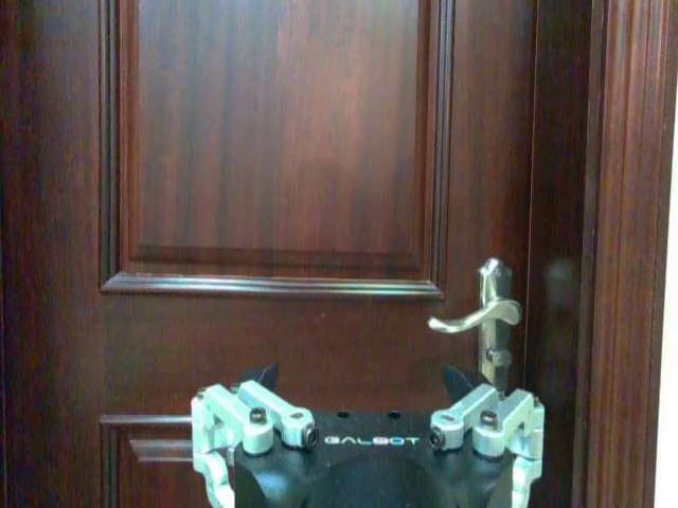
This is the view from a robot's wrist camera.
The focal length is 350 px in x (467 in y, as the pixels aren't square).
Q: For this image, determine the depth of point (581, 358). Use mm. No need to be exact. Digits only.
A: 377
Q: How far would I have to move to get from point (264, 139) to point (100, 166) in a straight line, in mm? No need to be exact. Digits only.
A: 201
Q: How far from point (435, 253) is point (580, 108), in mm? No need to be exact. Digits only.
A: 201
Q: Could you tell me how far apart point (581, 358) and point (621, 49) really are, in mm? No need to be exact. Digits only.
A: 244
